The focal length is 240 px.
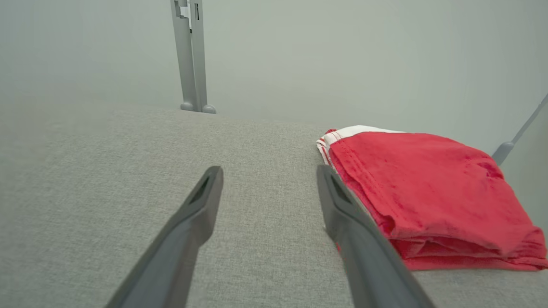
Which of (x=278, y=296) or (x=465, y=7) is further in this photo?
(x=465, y=7)

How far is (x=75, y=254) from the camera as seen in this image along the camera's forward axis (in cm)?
17.6

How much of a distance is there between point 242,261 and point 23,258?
172mm

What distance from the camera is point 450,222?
0.178 metres

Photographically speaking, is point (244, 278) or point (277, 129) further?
point (277, 129)

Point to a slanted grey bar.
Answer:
(529,120)

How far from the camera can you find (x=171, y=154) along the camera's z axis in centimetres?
28.8

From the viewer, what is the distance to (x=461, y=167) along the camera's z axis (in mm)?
250

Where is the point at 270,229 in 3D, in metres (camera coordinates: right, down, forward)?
(-0.003, 0.070, 0.222)

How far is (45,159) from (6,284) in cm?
15.1

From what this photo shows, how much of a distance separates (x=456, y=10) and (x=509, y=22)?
137mm

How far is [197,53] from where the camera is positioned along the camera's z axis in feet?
2.052

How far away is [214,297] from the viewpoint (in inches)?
6.70

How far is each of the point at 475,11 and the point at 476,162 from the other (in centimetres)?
50.4

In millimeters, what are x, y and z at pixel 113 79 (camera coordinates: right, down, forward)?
(-483, -225, 682)

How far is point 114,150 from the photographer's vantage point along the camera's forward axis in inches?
10.97

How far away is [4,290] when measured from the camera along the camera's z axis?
0.148 meters

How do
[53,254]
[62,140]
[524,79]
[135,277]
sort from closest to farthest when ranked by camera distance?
[135,277]
[53,254]
[62,140]
[524,79]
